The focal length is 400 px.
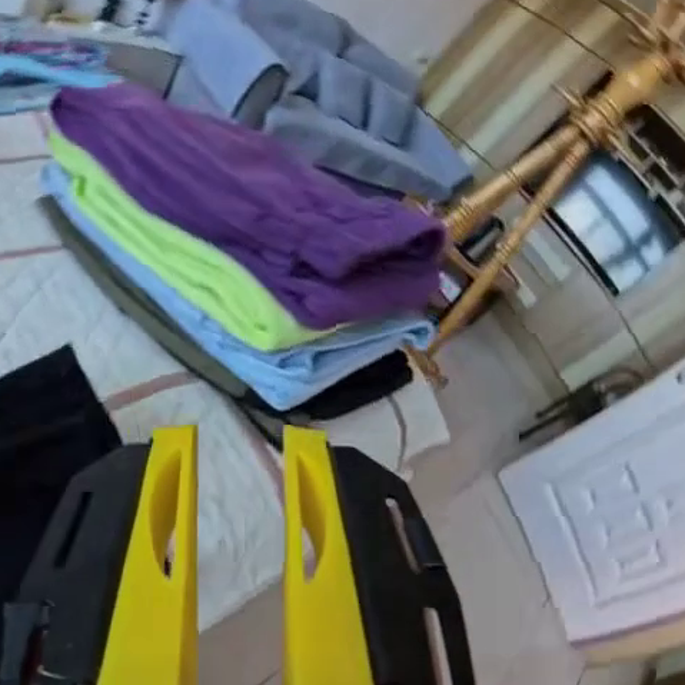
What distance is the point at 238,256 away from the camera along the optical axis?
0.27 meters

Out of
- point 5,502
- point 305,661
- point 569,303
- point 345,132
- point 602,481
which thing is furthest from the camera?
point 569,303

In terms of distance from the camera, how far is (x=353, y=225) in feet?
0.90

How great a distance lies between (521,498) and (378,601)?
6.091 ft

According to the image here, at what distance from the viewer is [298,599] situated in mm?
62

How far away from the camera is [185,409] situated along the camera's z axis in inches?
10.91

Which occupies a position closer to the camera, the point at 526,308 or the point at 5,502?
the point at 5,502

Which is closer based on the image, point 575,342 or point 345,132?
point 345,132

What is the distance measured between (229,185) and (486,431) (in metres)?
1.93

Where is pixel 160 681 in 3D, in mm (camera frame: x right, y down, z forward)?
(-27, 51, 42)

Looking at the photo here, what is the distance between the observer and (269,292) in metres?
0.26

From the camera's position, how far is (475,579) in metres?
1.25

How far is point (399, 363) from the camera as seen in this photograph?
16.87 inches

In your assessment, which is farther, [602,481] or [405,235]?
[602,481]

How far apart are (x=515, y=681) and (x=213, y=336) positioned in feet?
5.36

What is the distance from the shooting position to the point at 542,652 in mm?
1265

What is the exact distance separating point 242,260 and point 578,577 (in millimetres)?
1923

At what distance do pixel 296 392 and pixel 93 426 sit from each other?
0.459 feet

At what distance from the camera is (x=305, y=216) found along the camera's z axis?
25.5 centimetres

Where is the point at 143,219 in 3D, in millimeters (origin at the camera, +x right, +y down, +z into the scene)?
(-145, -104, 290)

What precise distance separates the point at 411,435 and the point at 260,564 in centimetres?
24.0

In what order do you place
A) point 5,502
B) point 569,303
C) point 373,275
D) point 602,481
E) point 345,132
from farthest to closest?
point 569,303 → point 345,132 → point 602,481 → point 373,275 → point 5,502

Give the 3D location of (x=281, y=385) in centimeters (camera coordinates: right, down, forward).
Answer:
(-4.2, 2.9, 27.7)
